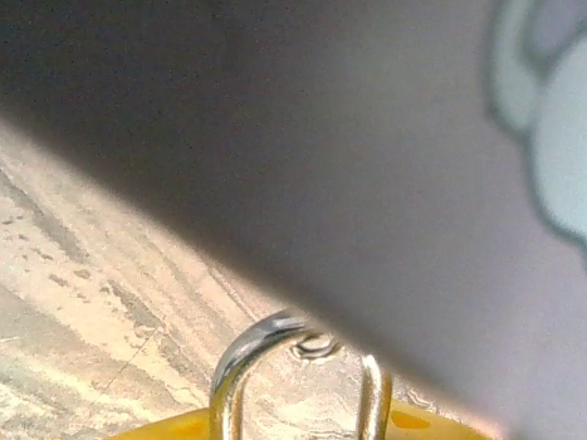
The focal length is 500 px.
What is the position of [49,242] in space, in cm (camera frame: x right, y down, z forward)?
(-4.2, 0.4, 8.3)

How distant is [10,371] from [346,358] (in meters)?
0.08

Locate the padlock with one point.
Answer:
(226, 424)

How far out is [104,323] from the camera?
92 millimetres

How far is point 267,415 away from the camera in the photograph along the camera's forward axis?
0.12 meters

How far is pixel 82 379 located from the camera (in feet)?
0.30

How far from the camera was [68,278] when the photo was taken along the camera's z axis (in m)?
0.09

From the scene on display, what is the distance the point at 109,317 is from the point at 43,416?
0.02 metres

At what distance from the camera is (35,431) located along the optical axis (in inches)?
3.61

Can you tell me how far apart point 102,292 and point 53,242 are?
0.52 inches

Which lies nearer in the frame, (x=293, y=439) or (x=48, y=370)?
(x=48, y=370)

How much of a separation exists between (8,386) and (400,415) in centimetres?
7.0

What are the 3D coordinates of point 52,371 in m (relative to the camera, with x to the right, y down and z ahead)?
(-0.045, 0.028, 0.090)

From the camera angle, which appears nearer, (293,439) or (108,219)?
(108,219)

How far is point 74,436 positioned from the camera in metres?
0.10

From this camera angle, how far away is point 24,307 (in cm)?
8.4

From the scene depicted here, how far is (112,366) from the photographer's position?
0.312 ft
